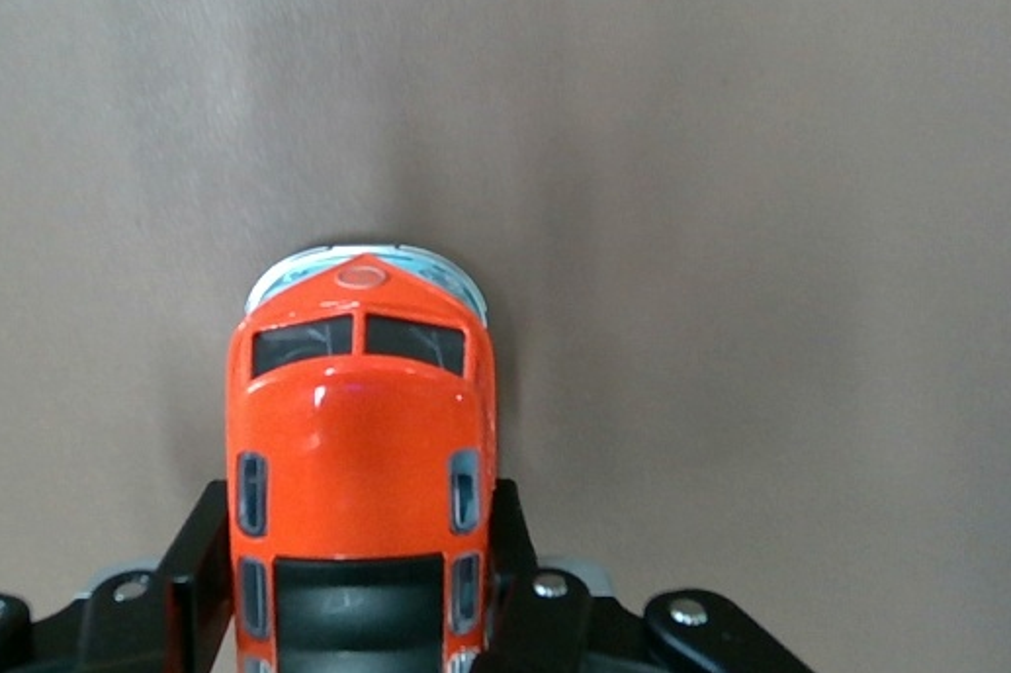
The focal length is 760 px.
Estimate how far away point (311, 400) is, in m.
0.118
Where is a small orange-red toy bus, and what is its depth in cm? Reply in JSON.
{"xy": [358, 360], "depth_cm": 12.0}
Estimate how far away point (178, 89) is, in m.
0.162
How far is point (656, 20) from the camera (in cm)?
15.9
